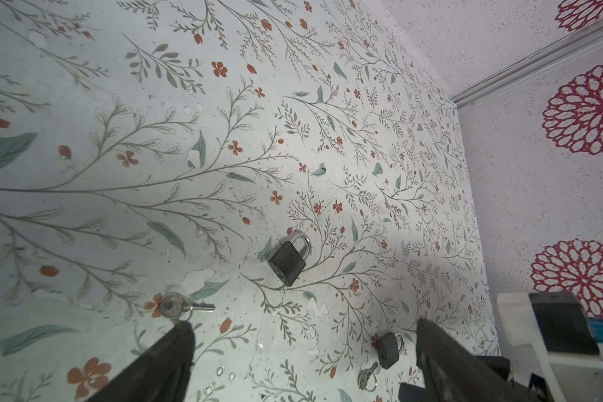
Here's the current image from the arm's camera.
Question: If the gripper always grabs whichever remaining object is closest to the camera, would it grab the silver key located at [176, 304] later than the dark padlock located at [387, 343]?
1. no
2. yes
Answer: 1. no

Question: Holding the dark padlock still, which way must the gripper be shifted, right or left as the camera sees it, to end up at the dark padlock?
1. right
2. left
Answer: 1. right

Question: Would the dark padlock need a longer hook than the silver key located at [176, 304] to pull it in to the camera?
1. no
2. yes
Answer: 2. yes

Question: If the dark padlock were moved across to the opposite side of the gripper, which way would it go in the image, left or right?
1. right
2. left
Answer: 2. left

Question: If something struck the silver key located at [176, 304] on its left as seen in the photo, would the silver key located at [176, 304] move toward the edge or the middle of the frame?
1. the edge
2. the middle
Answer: 2. the middle

